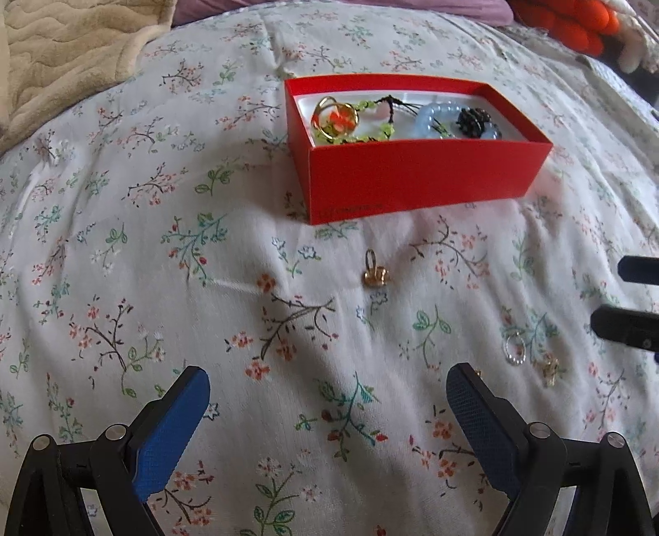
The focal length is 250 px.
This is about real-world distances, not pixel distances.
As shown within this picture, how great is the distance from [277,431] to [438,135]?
0.203 m

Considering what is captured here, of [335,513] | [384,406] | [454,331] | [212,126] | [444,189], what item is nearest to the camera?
[335,513]

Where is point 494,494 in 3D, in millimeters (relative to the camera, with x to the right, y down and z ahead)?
(82, 108, 105)

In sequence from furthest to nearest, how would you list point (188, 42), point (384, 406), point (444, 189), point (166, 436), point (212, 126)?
point (188, 42)
point (212, 126)
point (444, 189)
point (384, 406)
point (166, 436)

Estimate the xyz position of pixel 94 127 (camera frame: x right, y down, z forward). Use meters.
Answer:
(-0.304, -0.194, 0.265)

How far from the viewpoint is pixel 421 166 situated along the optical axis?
160mm

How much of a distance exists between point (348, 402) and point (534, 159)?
7.99 inches

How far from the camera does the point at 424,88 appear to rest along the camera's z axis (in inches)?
8.01

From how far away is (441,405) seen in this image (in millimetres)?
134

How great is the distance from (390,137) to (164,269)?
16.2 cm

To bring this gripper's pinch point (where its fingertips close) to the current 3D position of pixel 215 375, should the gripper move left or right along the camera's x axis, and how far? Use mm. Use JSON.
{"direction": "left", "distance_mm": 55}

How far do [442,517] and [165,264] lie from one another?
0.203 m

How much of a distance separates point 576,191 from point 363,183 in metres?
0.216

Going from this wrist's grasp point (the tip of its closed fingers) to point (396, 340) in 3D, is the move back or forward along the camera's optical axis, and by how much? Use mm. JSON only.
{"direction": "forward", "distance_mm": 20}

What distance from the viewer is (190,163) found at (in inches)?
8.02

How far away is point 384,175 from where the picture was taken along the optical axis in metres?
0.162

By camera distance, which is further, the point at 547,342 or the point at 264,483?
the point at 547,342

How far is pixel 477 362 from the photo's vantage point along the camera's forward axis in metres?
0.145

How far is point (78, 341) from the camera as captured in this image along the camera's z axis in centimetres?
13.9

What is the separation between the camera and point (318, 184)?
0.157 metres

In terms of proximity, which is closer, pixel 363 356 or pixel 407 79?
pixel 363 356

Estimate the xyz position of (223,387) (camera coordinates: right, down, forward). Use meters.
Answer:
(-0.051, 0.053, 0.132)

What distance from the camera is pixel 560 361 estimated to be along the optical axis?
0.140m

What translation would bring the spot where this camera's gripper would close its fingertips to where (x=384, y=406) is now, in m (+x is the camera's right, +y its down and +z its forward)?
(0.026, 0.025, 0.001)

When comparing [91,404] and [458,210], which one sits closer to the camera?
[91,404]

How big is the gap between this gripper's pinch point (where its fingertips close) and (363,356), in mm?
21

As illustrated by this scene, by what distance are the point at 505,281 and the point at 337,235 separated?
0.111 metres
